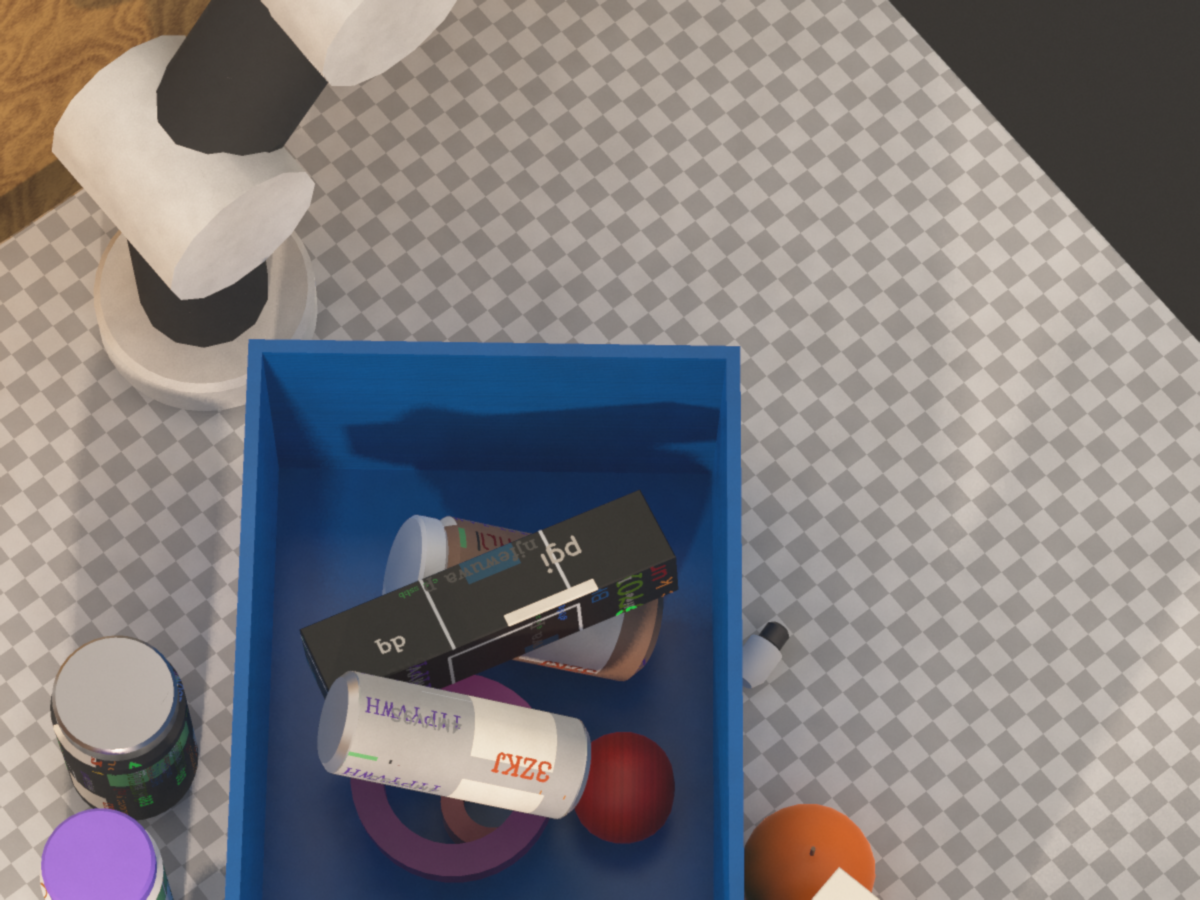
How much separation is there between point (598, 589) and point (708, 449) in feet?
0.565

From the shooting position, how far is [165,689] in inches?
83.67

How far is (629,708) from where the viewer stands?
2.248m

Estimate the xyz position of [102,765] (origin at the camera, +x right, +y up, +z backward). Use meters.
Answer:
(-0.261, -0.165, -2.129)

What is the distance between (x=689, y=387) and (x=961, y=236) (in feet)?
0.847

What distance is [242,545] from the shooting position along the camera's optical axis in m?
2.101

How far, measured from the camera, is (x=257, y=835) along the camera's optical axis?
2.159 metres

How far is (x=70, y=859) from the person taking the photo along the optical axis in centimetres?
206.9

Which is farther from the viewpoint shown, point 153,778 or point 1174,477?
point 1174,477

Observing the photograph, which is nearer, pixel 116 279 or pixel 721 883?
pixel 721 883

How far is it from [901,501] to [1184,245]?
45.85 inches

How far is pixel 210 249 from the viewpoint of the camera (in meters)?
2.126

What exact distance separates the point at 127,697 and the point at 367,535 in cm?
21.4

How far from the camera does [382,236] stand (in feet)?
7.726

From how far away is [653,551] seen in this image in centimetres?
213.2

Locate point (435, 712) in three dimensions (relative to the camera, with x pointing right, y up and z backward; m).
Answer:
(-0.084, -0.134, -2.067)
